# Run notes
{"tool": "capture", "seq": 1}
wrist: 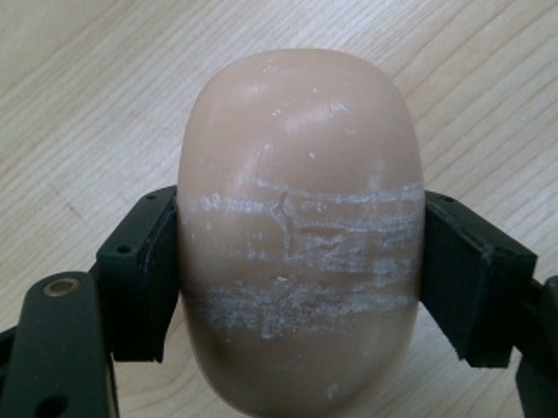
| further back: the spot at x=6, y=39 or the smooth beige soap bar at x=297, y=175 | the spot at x=6, y=39 |
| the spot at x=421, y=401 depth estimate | 0.148 m |
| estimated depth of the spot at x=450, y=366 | 0.146 m |
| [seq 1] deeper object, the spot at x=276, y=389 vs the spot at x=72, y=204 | the spot at x=72, y=204 |
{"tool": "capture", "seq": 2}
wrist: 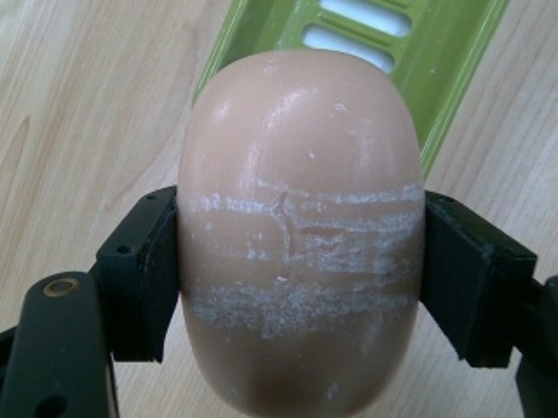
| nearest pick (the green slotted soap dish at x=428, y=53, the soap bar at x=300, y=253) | the soap bar |
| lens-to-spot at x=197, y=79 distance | 0.175 m |
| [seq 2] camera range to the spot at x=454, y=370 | 0.178 m |
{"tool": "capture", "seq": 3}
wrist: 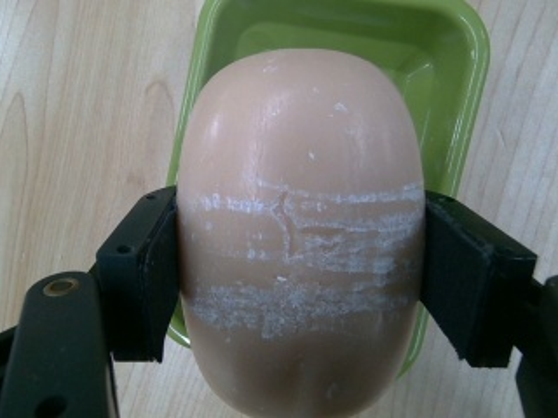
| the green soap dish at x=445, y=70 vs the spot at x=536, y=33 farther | the spot at x=536, y=33 |
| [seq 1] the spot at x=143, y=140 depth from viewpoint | 0.135 m |
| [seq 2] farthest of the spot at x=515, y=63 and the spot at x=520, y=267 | the spot at x=515, y=63 |
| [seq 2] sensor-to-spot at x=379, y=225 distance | 0.072 m |
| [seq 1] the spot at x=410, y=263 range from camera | 0.078 m |
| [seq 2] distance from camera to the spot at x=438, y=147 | 0.151 m |
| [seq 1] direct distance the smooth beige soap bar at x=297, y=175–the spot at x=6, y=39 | 0.132 m |
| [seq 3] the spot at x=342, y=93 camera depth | 0.073 m |
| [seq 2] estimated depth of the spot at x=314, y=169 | 0.069 m |
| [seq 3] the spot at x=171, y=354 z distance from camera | 0.162 m |
